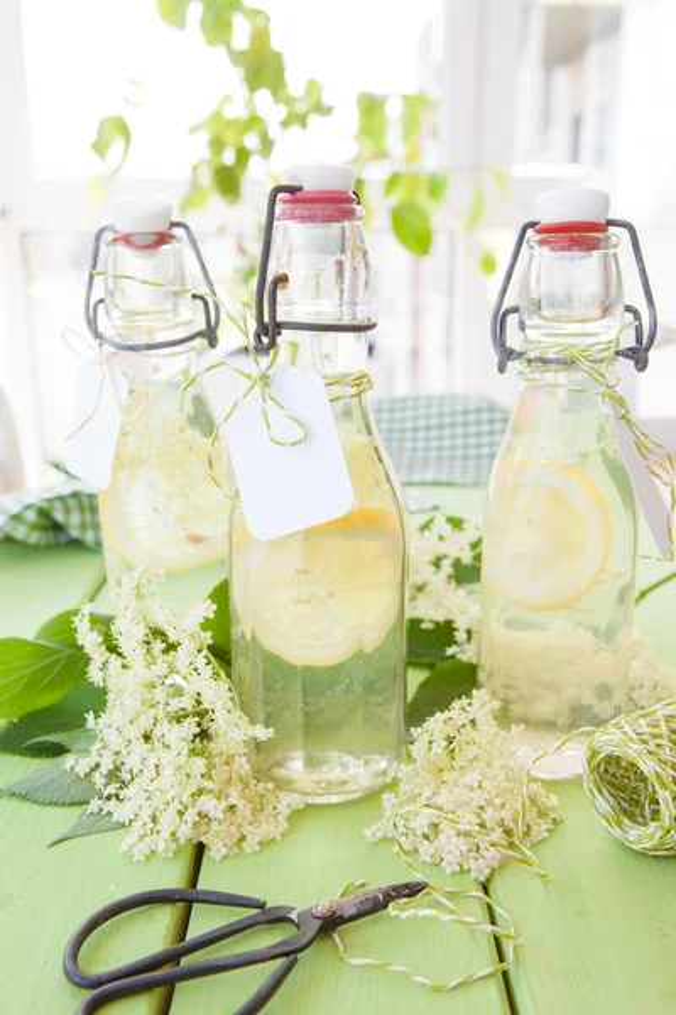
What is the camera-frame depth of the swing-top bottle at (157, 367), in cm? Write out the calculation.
Edge pixels: (147, 202), (167, 601)
Physical size across the view ≈ 26.6 cm
Apparent size = √((167 − 147)² + (601 − 202)²) = 400 px
Focal length ≈ 950 px
Depth = focal length × physical size / apparent size = 950 × 26.6 / 400 = 63.2 cm
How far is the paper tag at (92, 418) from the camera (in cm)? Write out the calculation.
Edge pixels: (112, 362), (87, 487)
Physical size across the view ≈ 8.1 cm
Apparent size = √((112 − 87)² + (487 − 362)²) = 127 px
Depth = focal length × physical size / apparent size = 950 × 8.1 / 127 = 60.6 cm
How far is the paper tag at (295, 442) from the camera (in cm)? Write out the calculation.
Edge pixels: (273, 365), (314, 527)
Physical size across the view ≈ 7.8 cm
Apparent size = √((314 − 273)² + (527 − 365)²) = 167 px
Depth = focal length × physical size / apparent size = 950 × 7.8 / 167 = 44.4 cm
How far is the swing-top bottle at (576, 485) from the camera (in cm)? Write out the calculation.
Edge pixels: (580, 188), (554, 781)
Physical size across the view ≈ 31.9 cm
Apparent size = √((580 − 554)² + (781 − 188)²) = 594 px
Depth = focal length × physical size / apparent size = 950 × 31.9 / 594 = 51.0 cm
